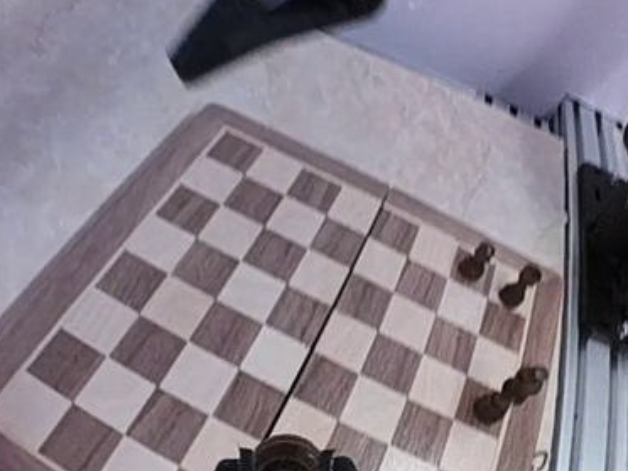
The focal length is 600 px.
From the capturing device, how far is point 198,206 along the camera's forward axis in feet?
1.183

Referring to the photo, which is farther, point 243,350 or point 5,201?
point 5,201

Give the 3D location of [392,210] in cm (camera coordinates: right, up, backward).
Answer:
(5.3, 1.7, -40.0)

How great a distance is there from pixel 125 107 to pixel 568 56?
1.500 feet

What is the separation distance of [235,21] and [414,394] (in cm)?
23.4

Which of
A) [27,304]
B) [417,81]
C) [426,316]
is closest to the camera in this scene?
[27,304]

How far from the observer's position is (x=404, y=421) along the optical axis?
1.011ft

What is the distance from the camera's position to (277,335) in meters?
0.320

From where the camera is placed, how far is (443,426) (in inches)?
12.26

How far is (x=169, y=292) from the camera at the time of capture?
319 mm

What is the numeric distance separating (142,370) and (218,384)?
3.9 centimetres

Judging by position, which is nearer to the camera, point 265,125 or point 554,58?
point 265,125

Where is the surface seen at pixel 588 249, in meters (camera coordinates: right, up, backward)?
(0.225, -0.014, -0.456)

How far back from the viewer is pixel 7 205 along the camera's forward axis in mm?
350

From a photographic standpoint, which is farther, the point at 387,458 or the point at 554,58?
the point at 554,58

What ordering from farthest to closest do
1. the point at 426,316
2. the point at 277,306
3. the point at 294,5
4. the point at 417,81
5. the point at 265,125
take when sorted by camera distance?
the point at 417,81 > the point at 265,125 > the point at 426,316 > the point at 277,306 > the point at 294,5

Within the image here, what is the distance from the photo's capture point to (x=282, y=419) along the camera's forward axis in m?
0.291

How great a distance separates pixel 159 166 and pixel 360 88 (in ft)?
0.730

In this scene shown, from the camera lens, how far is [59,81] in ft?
1.409

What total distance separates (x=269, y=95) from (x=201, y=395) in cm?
27.7

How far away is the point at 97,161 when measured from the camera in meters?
0.392

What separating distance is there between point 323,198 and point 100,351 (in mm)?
176

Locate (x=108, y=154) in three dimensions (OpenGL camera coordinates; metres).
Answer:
(-0.144, 0.056, -0.399)
